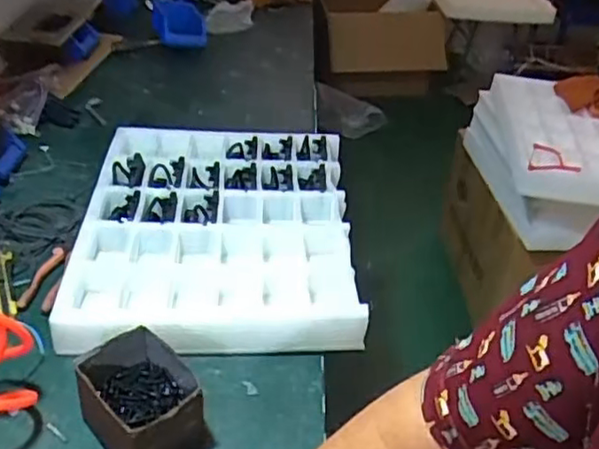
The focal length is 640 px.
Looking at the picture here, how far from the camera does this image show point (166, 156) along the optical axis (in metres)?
1.162

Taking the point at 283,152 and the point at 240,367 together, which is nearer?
the point at 240,367

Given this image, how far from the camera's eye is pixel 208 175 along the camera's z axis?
116.7 cm

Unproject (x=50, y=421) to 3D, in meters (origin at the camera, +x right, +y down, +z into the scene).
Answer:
(-0.305, 0.241, 0.796)

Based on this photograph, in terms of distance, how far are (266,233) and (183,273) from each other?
0.524 ft

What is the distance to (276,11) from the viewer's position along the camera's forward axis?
1.840 m

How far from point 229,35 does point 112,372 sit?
1.086 meters

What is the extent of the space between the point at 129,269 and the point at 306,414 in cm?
33.7

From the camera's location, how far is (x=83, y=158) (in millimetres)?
1212

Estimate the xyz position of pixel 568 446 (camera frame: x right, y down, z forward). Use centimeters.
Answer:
(12.5, 10.4, 30.4)

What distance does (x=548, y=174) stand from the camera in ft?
4.864

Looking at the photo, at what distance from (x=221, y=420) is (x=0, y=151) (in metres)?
0.642

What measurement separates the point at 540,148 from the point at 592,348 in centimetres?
136.3

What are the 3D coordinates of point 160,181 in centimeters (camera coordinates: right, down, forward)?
(-24.8, -7.8, 115.2)

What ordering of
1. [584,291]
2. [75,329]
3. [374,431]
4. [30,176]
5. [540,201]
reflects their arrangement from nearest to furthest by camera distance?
[584,291], [374,431], [75,329], [30,176], [540,201]

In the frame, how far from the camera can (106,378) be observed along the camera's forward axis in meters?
0.822

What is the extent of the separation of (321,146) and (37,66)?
638 millimetres

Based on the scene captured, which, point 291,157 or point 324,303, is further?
point 291,157

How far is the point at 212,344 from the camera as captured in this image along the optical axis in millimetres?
898

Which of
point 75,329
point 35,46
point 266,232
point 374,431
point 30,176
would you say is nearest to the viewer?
point 374,431

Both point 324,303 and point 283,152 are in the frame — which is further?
point 283,152

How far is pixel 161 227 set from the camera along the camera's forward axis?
1016 millimetres

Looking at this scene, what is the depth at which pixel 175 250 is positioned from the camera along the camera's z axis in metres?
1.025
